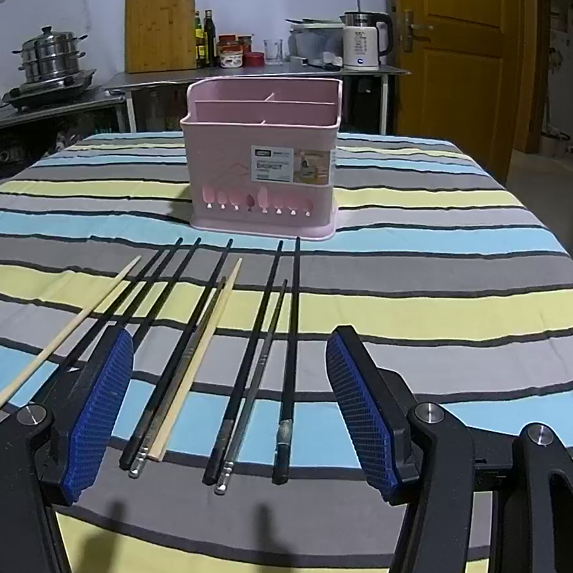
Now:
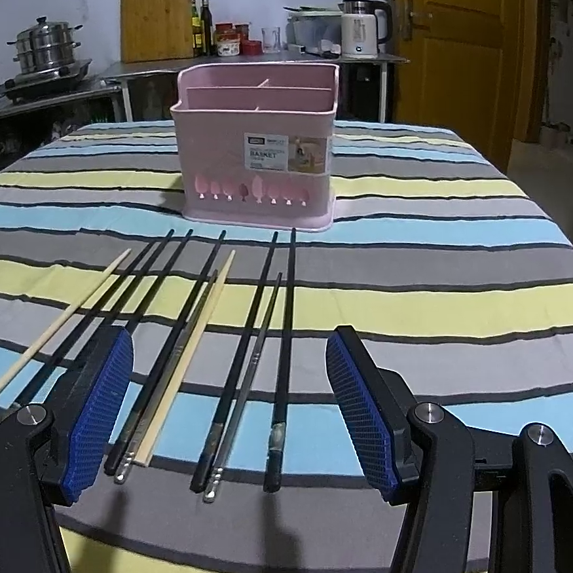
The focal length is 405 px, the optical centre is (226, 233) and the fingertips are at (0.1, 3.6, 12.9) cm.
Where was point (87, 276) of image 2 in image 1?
[99, 282]
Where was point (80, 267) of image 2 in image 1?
[92, 273]
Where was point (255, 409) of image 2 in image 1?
[263, 407]
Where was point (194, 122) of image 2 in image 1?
[203, 135]
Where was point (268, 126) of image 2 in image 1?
[274, 139]
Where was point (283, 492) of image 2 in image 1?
[291, 484]
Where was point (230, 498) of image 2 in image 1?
[239, 490]
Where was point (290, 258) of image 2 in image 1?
[295, 265]
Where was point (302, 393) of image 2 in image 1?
[307, 392]
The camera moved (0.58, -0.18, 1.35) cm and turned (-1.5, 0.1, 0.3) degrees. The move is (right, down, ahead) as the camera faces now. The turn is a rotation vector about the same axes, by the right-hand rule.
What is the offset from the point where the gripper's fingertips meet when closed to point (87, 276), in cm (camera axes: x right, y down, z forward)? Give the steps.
Match in image 1: (99, 282)
Lens distortion: too large to triangulate
Depth by eye ≈ 32.4 cm
Right of the camera ≈ -11.7 cm
Down from the camera ≈ 3.6 cm
From the fingertips = (right, down, depth) − fingertips = (-11.7, 3.6, 32.4) − (0.1, 3.6, 12.9) = (-11.8, 0.0, 19.5) cm
Between the fingers? no
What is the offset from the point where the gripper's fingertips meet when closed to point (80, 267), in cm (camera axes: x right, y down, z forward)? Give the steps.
Match in image 1: (92, 273)
Lens distortion: too large to triangulate
Depth by eye ≈ 33.7 cm
Right of the camera ≈ -12.8 cm
Down from the camera ≈ 3.0 cm
From the fingertips = (right, down, depth) − fingertips = (-12.8, 3.0, 33.7) − (0.1, 3.6, 12.9) = (-12.9, -0.6, 20.8) cm
Between the fingers? no
